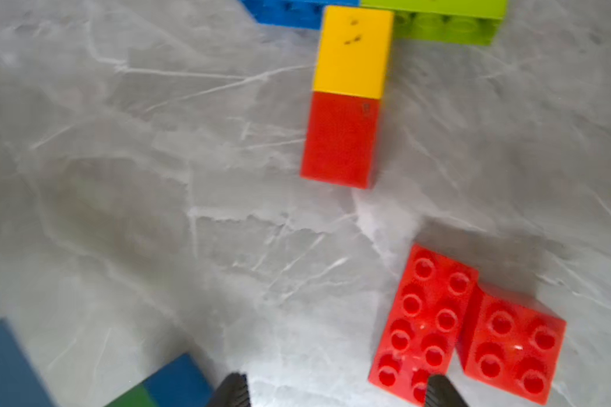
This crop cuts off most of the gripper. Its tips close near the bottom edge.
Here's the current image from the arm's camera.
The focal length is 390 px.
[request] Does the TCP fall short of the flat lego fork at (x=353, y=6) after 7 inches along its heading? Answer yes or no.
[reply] no
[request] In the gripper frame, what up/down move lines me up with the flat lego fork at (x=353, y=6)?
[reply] 2.8 inches up
